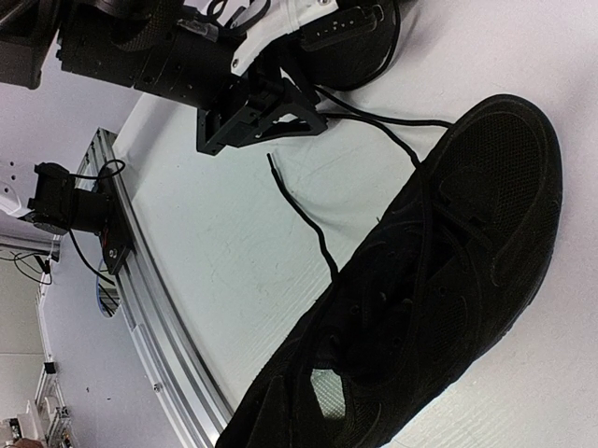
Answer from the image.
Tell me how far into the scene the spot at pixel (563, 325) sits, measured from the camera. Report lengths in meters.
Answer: approx. 0.147 metres
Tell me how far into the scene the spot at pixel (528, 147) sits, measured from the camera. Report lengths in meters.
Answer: approx. 0.130 metres
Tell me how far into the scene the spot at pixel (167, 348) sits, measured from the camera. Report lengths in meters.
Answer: approx. 0.329 metres
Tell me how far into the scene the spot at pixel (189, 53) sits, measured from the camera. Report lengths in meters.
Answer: approx. 0.165 metres
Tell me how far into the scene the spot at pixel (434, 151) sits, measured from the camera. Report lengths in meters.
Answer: approx. 0.165 metres
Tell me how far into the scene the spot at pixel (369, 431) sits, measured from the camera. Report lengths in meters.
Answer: approx. 0.127 metres
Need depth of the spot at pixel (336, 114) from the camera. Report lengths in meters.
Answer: approx. 0.268 metres
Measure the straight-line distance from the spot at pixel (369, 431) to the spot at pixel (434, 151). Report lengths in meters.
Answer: approx. 0.150 metres
